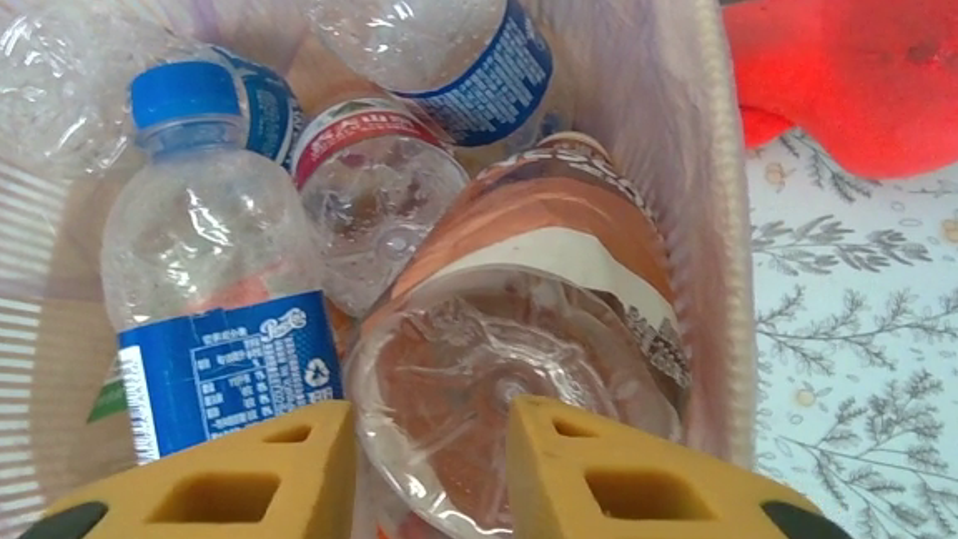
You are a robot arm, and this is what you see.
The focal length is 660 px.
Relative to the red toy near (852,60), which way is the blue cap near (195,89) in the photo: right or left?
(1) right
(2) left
2
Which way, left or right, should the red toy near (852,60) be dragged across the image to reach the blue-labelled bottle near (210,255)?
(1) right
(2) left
2
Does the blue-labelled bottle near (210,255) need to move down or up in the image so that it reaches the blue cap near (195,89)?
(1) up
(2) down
1
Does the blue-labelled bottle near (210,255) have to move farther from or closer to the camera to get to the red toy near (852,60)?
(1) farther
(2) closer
1
